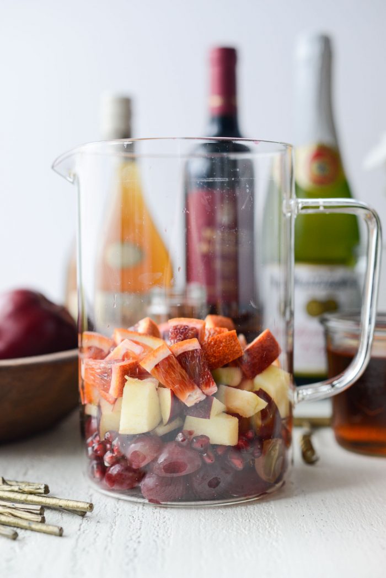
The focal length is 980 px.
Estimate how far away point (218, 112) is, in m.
0.81
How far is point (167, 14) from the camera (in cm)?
98.3
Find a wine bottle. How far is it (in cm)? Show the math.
Position in the image: (320, 231)
Edge pixels: (317, 34), (320, 378)
Size in pixels = sqrt((320 - 317)**2 + (378 - 34)**2) = 344 px
Real size ~ 30.5 cm
Distance = focal length * real size / size in pixels = 980 * 30.5 / 344 = 86.9 cm
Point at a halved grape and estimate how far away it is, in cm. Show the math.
Position in the image: (176, 460)
Edge pixels: (154, 464), (199, 458)
Size in pixels = sqrt((199 - 154)**2 + (464 - 458)**2) = 45 px
Real size ~ 2.4 cm
Distance = focal length * real size / size in pixels = 980 * 2.4 / 45 = 52.3 cm
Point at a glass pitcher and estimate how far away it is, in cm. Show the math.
Position in the image: (192, 314)
Edge pixels: (192, 141), (195, 502)
Size in pixels = sqrt((195 - 192)**2 + (502 - 141)**2) = 361 px
Real size ~ 19.9 cm
Distance = focal length * real size / size in pixels = 980 * 19.9 / 361 = 54.0 cm
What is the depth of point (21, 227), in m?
1.04
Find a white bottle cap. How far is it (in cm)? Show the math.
Position in the image: (115, 117)
Edge pixels: (114, 94), (116, 138)
Size in pixels = sqrt((116 - 114)**2 + (138 - 94)**2) = 44 px
Real size ~ 4.0 cm
Distance = focal length * real size / size in pixels = 980 * 4.0 / 44 = 89.1 cm
